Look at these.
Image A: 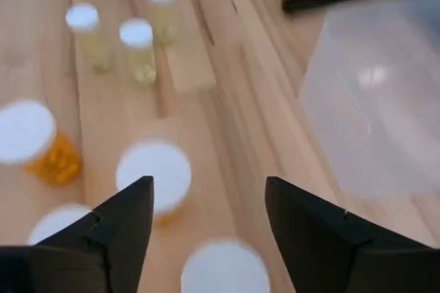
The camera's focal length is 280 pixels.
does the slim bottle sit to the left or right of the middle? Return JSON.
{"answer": "left"}

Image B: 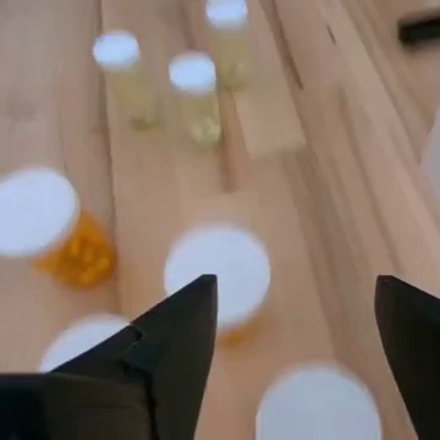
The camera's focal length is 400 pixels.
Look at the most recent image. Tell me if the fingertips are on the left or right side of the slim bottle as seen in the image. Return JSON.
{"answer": "right"}

